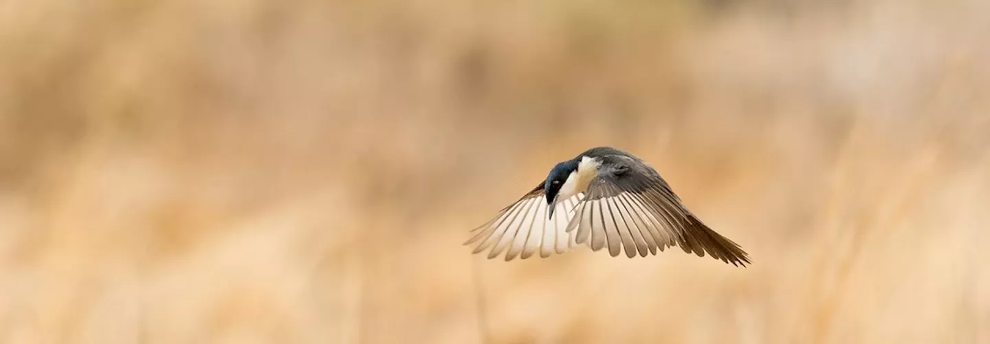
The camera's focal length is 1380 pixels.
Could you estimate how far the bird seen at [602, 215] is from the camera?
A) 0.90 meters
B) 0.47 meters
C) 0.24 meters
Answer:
A) 0.90 meters
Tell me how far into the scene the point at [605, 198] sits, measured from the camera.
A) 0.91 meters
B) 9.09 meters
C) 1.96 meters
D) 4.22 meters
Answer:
A) 0.91 meters
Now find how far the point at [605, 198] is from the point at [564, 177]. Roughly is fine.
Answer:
0.03 meters
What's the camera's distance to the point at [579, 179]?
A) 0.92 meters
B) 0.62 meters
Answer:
A) 0.92 meters
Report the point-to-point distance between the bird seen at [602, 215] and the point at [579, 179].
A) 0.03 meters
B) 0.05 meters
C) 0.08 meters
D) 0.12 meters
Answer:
A) 0.03 meters
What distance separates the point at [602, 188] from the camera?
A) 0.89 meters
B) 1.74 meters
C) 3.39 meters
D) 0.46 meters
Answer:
A) 0.89 meters
